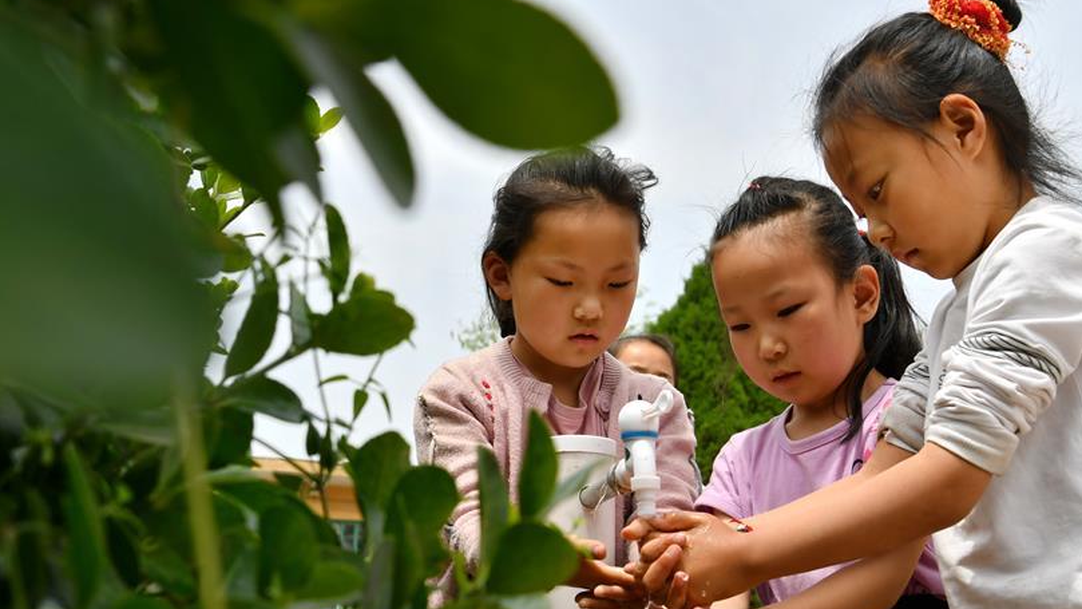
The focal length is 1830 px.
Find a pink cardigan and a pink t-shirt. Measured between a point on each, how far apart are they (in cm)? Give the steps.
Pink cardigan: at (502, 427), depth ≈ 157.3 cm
Pink t-shirt: at (795, 477), depth ≈ 171.7 cm
Difference in the image plane ≈ 27.5 cm
Depth difference = 171.7 − 157.3 = 14.4 cm
Distance = √(difference in the image plane² + depth difference²) = √(27.5² + 14.4²) = 31.0 cm
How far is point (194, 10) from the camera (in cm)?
68.5
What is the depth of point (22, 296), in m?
0.660
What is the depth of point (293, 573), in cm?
74.9
